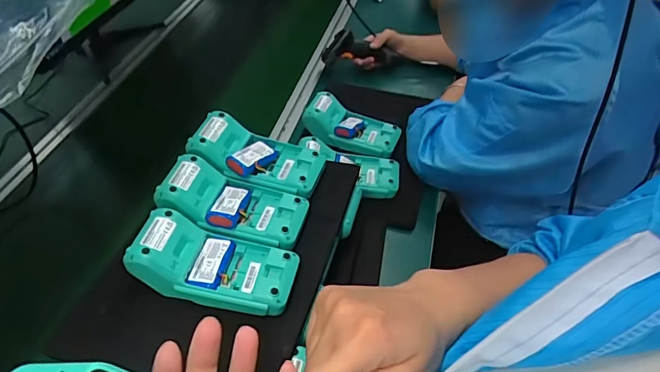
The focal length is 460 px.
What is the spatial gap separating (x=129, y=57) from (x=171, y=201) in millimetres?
721

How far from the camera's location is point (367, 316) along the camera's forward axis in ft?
0.769

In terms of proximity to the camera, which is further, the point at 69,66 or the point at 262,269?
the point at 69,66

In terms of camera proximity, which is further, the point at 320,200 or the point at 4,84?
the point at 320,200

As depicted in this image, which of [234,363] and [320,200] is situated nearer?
[234,363]

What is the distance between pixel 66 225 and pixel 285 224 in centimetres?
50.8

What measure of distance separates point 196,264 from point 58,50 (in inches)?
27.74

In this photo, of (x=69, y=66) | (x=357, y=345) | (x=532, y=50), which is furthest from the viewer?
(x=69, y=66)

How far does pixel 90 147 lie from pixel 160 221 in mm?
700

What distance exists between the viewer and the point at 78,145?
104.0 cm

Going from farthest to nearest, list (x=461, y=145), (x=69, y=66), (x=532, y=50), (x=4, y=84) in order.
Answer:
(x=69, y=66), (x=461, y=145), (x=532, y=50), (x=4, y=84)

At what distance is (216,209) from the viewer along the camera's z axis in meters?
0.535

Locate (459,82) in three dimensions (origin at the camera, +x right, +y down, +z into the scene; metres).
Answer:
(0.242, -0.194, 0.854)

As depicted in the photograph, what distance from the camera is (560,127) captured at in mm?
588

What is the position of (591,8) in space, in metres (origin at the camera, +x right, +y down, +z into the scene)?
(0.321, -0.217, 0.560)

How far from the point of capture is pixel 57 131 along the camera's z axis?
1000mm

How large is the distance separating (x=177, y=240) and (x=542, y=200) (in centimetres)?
55.8

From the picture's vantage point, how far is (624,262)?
19.8cm

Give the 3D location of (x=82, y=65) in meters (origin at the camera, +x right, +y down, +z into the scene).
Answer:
(-0.555, -0.269, 1.024)

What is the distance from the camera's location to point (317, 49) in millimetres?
1189

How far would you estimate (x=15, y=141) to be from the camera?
861 millimetres

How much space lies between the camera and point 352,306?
9.57 inches

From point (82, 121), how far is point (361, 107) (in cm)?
63.3
